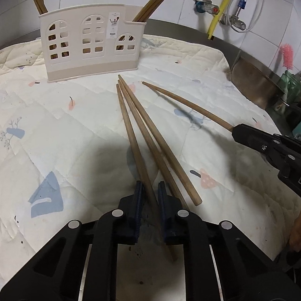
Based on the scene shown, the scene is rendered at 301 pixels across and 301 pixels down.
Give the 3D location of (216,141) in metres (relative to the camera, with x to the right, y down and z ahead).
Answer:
(0.089, -0.012, 0.180)

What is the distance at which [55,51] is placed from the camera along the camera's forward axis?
15.8 cm

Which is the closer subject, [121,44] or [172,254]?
[172,254]

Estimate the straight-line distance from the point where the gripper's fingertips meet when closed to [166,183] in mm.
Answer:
16

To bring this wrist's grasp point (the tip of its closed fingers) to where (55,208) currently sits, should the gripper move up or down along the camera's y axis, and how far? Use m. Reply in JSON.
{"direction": "down", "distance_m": 0.018}

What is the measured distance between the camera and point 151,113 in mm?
187

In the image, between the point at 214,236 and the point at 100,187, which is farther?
the point at 100,187

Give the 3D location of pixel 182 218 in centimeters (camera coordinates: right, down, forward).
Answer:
(1.8, 3.9, 7.3)

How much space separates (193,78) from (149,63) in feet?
0.365

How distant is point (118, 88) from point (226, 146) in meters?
0.187

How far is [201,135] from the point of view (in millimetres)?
181

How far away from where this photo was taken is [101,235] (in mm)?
59

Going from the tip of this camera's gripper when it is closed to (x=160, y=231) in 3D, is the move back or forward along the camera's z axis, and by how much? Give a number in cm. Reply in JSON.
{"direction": "back", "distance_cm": 2.6}

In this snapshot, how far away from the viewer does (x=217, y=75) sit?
0.356 meters

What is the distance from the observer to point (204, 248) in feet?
0.166

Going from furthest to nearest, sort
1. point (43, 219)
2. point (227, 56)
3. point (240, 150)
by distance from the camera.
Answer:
point (227, 56) → point (240, 150) → point (43, 219)

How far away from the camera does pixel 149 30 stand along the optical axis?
277 mm

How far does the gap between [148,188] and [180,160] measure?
0.164 feet

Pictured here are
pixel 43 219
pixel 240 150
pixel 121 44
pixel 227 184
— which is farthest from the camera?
pixel 121 44

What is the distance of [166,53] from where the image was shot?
1.089 feet

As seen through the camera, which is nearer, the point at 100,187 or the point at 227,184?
the point at 100,187

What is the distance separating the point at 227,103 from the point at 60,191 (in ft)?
1.029

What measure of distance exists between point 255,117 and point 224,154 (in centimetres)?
18.8

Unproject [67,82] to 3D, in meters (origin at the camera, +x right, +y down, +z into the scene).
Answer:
(-0.150, -0.123, 0.206)

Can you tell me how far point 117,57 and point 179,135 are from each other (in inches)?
7.55

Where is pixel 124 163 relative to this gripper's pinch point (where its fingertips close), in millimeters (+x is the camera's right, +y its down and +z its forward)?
(-25, -21, 7)

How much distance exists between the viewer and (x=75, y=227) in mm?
63
